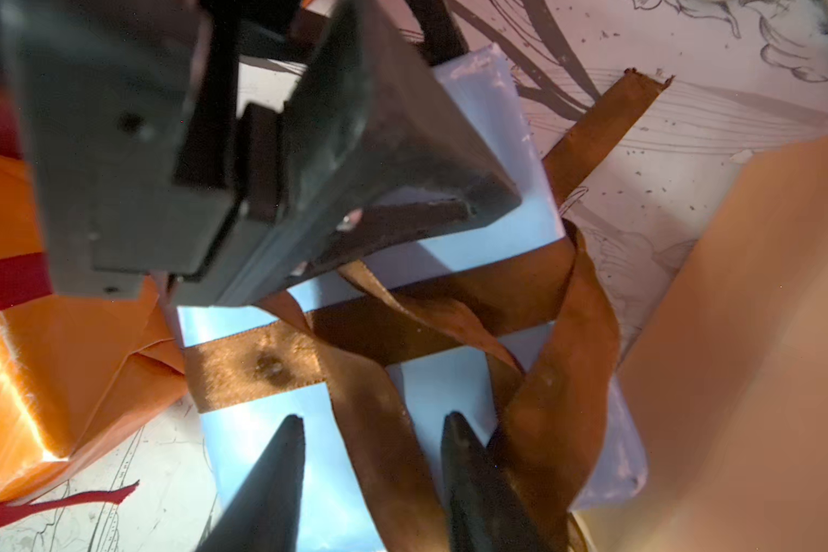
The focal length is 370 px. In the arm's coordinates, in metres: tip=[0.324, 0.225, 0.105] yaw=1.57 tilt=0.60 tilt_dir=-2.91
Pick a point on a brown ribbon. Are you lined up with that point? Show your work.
Brown ribbon: at (335, 344)
Where the gripper would land, going straight down: (380, 419)
Gap right in the image ≈ -0.015 m
Gap up in the image ≈ 0.019 m
Image right, in the arm's axes = (cos(yaw), sin(yaw)) = (cos(1.57), sin(1.57)) = (0.001, 1.000)
Image up, in the arm's axes = (-sin(yaw), cos(yaw)) = (-1.000, 0.001)
Move = gap right × image right + gap up × image up = -0.015 × (0.001, 1.000) + 0.019 × (-1.000, 0.001) = (-0.019, -0.015) m
Goal = tip + move = (0.324, 0.225) + (-0.019, -0.015) = (0.305, 0.210) m
Length of the move = √((-0.019)² + (-0.015)²) = 0.024 m
Lined up (within 0.02 m)? 0.024 ≥ 0.02, so no
